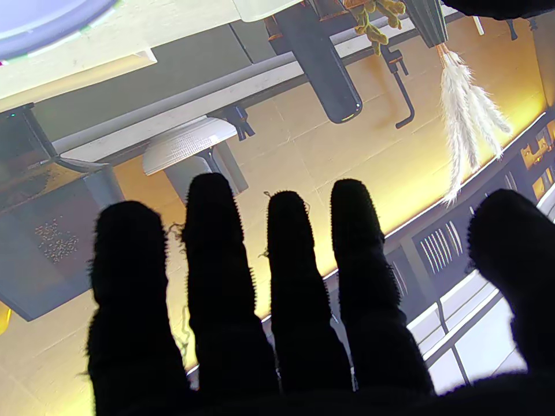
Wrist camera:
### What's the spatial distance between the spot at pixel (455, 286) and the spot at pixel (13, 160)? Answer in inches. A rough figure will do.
The spot at pixel (13, 160) lies at a distance from the spot at pixel (455, 286) of about 33 inches.

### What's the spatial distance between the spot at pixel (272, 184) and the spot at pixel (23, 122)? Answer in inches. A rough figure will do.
The spot at pixel (23, 122) lies at a distance from the spot at pixel (272, 184) of about 14 inches.

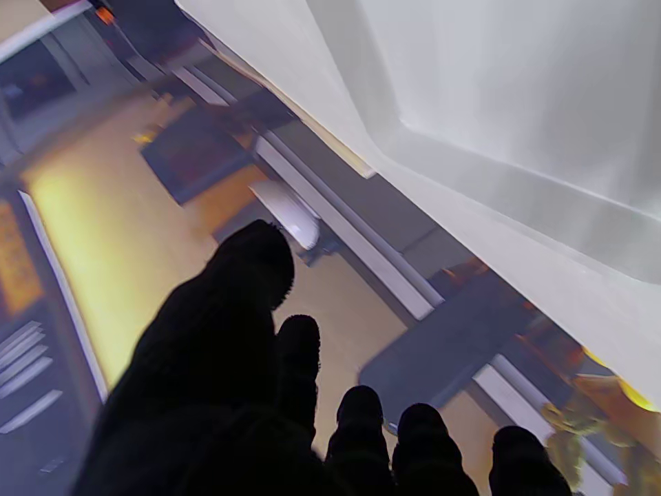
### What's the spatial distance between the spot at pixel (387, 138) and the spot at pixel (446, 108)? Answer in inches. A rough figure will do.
The spot at pixel (446, 108) lies at a distance from the spot at pixel (387, 138) of about 3 inches.

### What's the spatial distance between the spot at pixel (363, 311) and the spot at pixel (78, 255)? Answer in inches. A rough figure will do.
The spot at pixel (78, 255) lies at a distance from the spot at pixel (363, 311) of about 18 inches.

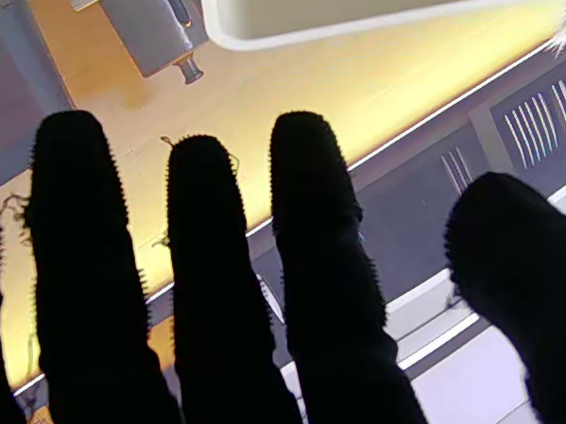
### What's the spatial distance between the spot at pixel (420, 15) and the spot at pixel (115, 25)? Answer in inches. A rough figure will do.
The spot at pixel (115, 25) lies at a distance from the spot at pixel (420, 15) of about 11 inches.

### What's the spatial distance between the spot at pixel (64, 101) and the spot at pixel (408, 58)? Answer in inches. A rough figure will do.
The spot at pixel (408, 58) lies at a distance from the spot at pixel (64, 101) of about 16 inches.

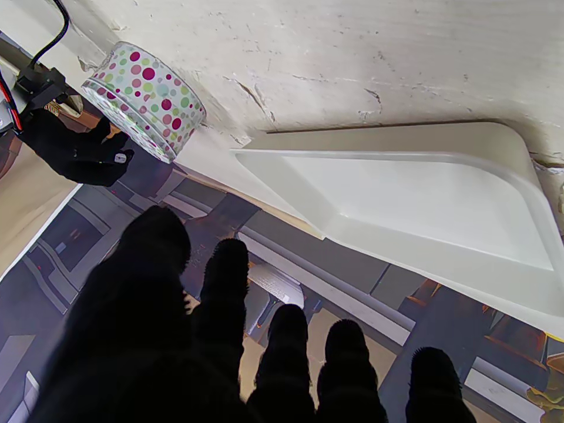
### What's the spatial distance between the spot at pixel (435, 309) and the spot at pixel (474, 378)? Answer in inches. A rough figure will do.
The spot at pixel (474, 378) lies at a distance from the spot at pixel (435, 309) of about 4 inches.

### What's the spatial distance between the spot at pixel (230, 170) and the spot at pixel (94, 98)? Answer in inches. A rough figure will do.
The spot at pixel (94, 98) lies at a distance from the spot at pixel (230, 170) of about 13 inches.

